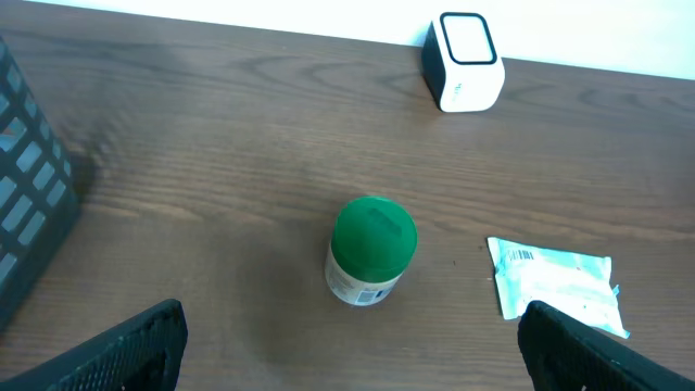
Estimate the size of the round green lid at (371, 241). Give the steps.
True span ≈ 6.8 cm
Edge pixels: (354, 277), (392, 201)
Span in pixels = √((392 − 354)² + (277 − 201)²) = 85 px
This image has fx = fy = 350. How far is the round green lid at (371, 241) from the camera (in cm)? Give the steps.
Distance = focal length × true span ÷ span in pixels = 350 × 6.8 ÷ 85 = 28.0 cm
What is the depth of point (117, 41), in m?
0.485
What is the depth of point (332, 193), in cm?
39.0
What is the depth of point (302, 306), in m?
0.314
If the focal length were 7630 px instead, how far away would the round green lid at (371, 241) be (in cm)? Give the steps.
Distance = focal length × true span ÷ span in pixels = 7630 × 6.8 ÷ 85 = 610.4 cm
